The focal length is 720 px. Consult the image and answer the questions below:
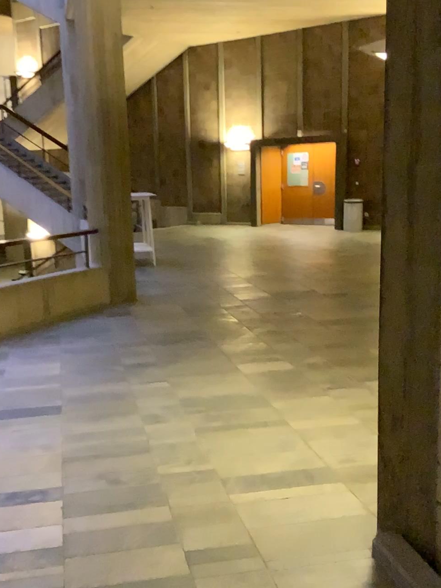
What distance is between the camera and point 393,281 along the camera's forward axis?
2.94 m

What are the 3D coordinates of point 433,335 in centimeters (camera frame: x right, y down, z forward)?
(83, 16, 287)

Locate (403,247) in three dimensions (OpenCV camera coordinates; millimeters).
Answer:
(718, -184, 2882)

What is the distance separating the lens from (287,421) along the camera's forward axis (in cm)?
454

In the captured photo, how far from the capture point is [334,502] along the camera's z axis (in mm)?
3449

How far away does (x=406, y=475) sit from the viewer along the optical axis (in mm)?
3016

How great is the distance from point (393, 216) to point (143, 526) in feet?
5.71

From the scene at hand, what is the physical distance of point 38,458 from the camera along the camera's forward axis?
403 centimetres

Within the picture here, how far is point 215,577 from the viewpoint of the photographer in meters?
2.84

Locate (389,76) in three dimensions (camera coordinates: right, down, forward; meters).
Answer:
(0.63, -0.81, 2.75)

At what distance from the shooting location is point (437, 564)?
291cm

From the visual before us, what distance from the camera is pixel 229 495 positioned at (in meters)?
3.55

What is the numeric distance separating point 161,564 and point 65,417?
193 cm

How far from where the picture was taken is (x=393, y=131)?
2.81 meters
